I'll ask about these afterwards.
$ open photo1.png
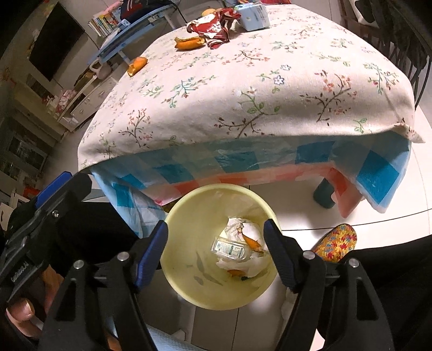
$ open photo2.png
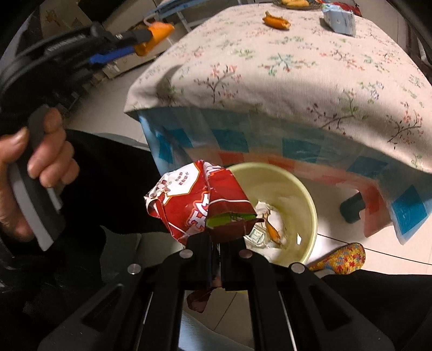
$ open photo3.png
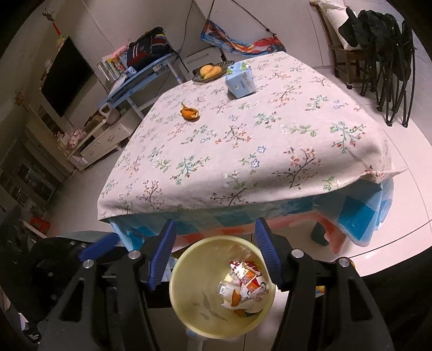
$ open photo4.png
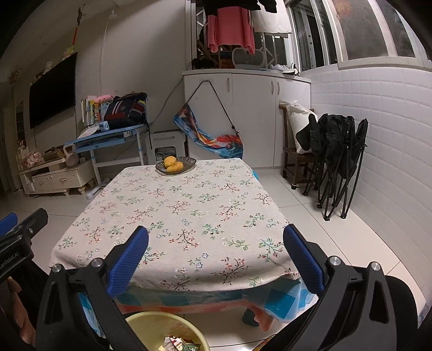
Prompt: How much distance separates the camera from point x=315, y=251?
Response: Point x=315, y=251 sits about 0.071 m away.

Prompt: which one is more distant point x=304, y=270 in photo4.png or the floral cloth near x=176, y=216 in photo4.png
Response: I think the floral cloth near x=176, y=216 in photo4.png.

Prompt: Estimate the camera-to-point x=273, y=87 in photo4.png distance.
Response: About 1.234 m from the camera.

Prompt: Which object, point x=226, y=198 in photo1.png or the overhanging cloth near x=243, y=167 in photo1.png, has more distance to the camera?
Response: Point x=226, y=198 in photo1.png is further.

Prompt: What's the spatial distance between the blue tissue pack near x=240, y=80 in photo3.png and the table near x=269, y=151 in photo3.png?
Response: Around 0.173 m, point to point.

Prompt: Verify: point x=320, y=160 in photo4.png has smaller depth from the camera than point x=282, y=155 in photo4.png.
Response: yes

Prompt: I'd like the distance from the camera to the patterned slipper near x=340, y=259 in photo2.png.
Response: 0.292 m or so.

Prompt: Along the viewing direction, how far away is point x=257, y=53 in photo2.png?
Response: The depth is 0.137 m.

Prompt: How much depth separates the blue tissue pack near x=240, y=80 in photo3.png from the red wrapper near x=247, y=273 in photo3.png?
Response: It's 0.145 m farther away.

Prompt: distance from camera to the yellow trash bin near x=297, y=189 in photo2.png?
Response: 0.248 m from the camera.

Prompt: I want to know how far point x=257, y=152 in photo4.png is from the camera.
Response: About 1.477 m.

